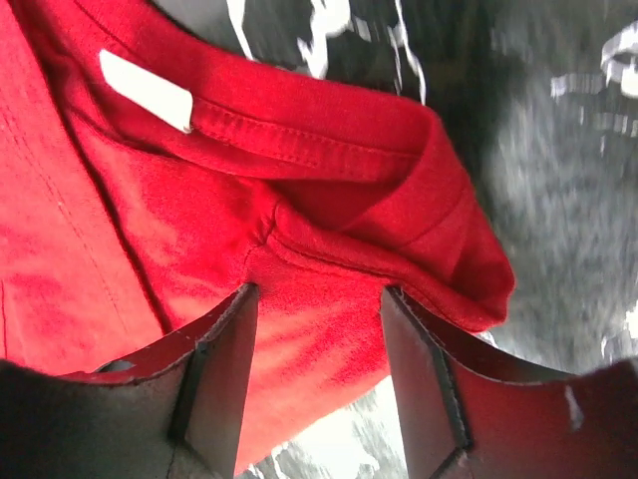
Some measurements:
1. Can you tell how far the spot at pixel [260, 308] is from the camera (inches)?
5.9
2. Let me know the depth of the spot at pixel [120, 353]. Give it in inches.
7.3
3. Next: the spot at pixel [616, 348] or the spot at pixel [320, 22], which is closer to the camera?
spot at pixel [320, 22]
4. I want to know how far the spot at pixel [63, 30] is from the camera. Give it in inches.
4.9
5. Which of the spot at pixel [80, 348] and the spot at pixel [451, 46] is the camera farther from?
spot at pixel [80, 348]
